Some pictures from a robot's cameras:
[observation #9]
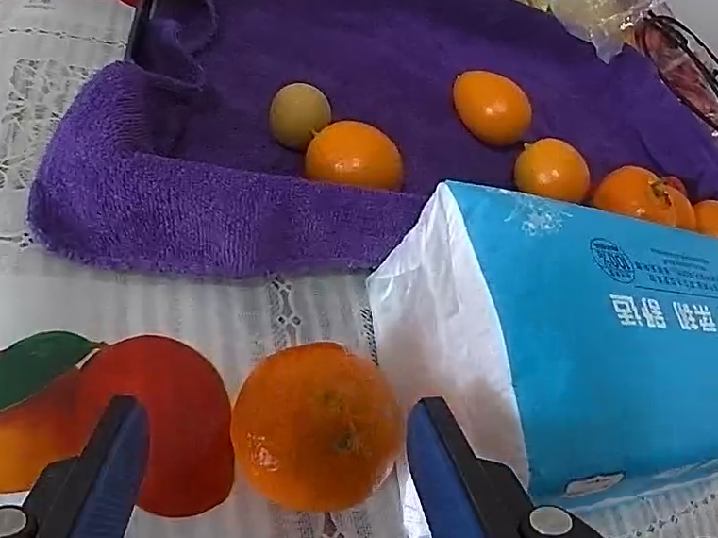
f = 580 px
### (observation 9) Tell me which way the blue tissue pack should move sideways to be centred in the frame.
left

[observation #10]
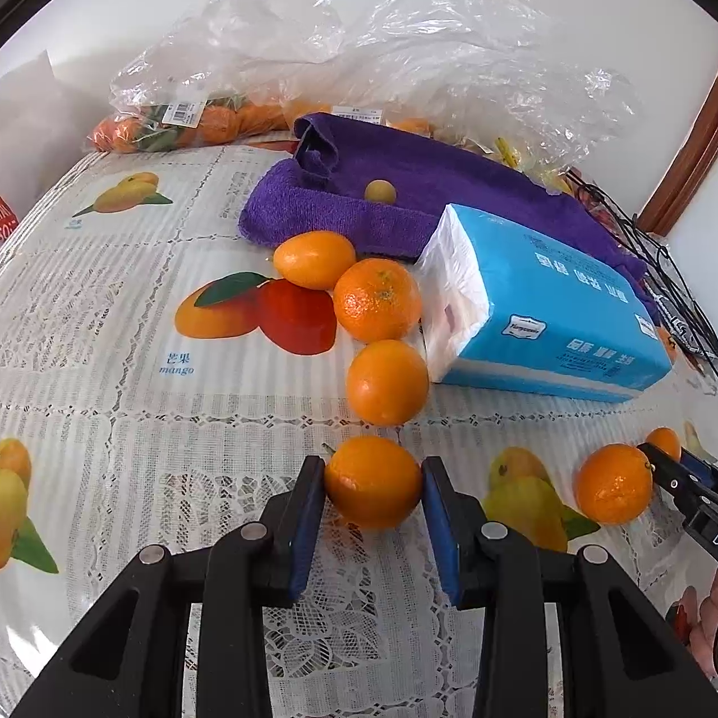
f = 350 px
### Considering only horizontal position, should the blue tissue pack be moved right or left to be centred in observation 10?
left

